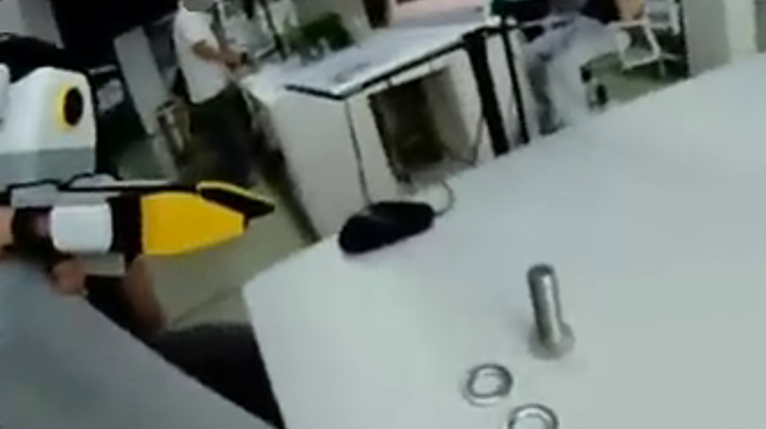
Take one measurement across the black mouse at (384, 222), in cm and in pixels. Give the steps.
Actual span ≈ 11.1 cm
Edges: (339, 238), (432, 207)
Span in the image = √((432 − 339)² + (238 − 207)²) = 98 px
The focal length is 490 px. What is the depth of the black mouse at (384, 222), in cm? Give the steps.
Distance = focal length × actual span ÷ span in the image = 490 × 11.1 ÷ 98 = 55.5 cm
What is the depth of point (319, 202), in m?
2.26
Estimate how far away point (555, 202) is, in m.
0.53
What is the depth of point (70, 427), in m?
0.17
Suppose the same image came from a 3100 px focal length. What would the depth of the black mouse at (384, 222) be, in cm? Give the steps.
Distance = focal length × actual span ÷ span in the image = 3100 × 11.1 ÷ 98 = 351.1 cm
